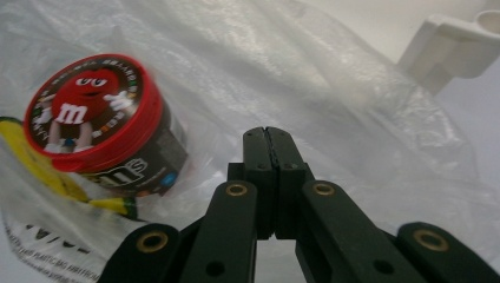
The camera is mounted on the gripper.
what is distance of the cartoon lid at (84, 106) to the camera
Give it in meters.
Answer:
Approx. 0.120 m.
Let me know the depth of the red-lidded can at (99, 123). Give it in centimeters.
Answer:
Approx. 11.6 cm.
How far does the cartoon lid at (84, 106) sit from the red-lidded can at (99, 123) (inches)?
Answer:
Approx. 0.5 in.
